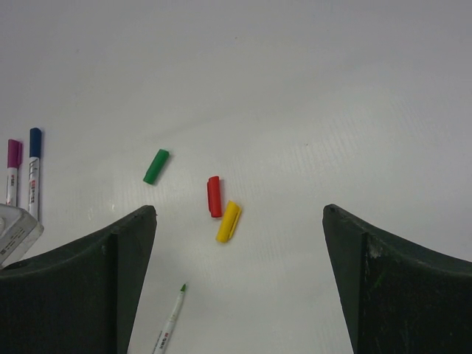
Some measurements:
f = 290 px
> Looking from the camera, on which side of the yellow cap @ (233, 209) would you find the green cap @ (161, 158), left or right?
left
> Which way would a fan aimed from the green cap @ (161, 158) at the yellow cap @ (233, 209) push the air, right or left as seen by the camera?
right
